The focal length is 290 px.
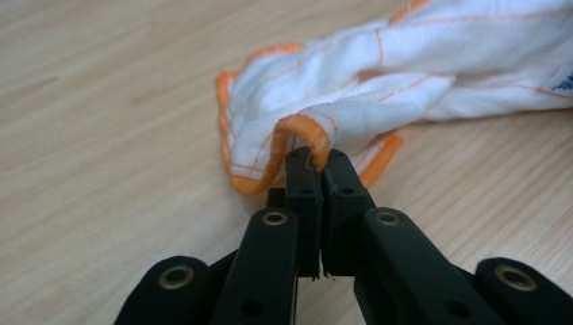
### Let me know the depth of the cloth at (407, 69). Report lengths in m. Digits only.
0.128

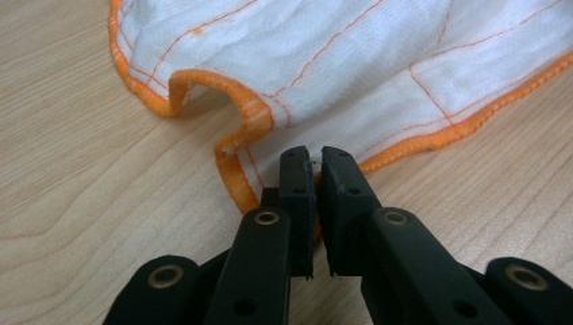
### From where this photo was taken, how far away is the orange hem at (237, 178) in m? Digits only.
0.100

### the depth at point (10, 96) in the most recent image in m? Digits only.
0.144

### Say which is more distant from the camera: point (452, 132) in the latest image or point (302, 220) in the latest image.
point (452, 132) in the latest image

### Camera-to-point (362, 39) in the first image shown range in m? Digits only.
0.124

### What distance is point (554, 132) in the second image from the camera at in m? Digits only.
0.116

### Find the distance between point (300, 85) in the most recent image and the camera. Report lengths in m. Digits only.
0.102

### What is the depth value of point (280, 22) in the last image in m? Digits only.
0.136

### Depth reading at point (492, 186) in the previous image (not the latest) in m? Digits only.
0.136

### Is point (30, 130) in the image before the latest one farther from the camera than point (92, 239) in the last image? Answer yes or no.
yes

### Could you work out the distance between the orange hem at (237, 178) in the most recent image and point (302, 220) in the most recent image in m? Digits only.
0.033

